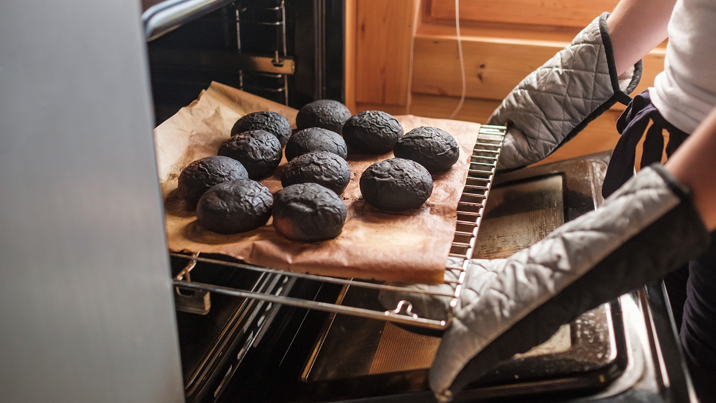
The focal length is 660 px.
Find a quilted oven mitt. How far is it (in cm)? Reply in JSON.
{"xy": [561, 276], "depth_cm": 54.9}
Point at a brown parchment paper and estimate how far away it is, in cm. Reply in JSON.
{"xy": [363, 226], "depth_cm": 75.2}
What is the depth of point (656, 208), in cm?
51.1
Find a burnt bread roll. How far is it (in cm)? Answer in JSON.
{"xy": [235, 207], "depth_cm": 71.6}
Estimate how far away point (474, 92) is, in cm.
120.5
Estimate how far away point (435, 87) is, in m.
1.224
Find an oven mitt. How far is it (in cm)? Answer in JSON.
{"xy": [562, 96], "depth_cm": 89.8}
